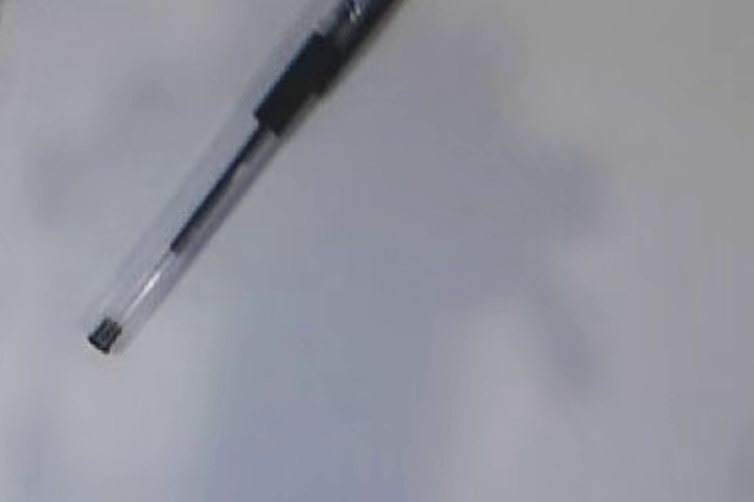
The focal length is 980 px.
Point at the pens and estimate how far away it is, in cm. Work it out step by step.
Position in the image: (255, 139)
Opposite edges: (227, 122), (273, 157)
Apparent size = sqrt((273 - 227)^2 + (157 - 122)^2) = 58 px
Physical size ≈ 1.8 cm
Depth = focal length * physical size / apparent size = 980 * 1.8 / 58 = 30.4 cm
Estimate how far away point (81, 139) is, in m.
0.30
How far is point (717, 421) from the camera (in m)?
0.28
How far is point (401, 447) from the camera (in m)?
0.29
